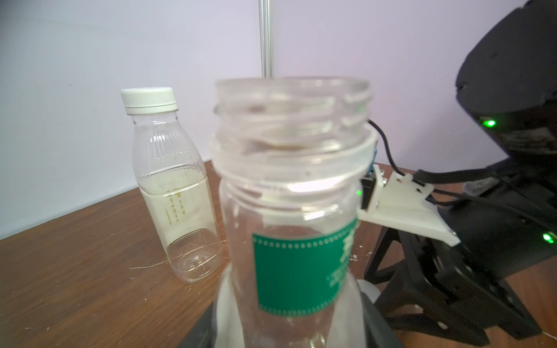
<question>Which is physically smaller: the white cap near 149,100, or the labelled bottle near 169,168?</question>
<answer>the white cap</answer>
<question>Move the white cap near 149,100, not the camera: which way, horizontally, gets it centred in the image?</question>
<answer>right</answer>
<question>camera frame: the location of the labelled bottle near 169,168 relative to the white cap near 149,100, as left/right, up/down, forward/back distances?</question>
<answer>0.1 in right, 2.0 in down, 0.9 in forward</answer>
